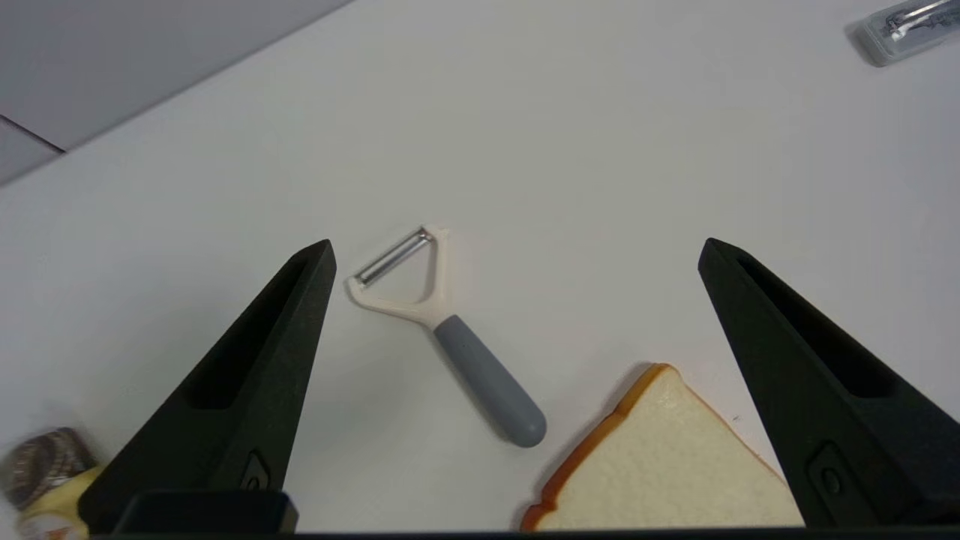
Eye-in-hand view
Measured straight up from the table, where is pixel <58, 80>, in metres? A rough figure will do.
~0.05 meters.

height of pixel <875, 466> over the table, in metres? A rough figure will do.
~0.23 meters.

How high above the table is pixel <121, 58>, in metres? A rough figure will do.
~0.04 meters.

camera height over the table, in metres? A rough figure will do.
~0.30 meters.

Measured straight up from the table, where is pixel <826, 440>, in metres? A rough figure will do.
~0.22 meters.

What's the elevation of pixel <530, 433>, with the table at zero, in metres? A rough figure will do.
~0.02 meters.

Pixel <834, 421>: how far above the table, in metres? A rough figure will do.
~0.22 meters.

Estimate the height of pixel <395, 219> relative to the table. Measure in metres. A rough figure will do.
~0.00 meters.

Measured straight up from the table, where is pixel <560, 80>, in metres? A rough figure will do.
~0.00 meters.

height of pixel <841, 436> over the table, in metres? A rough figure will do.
~0.22 meters.

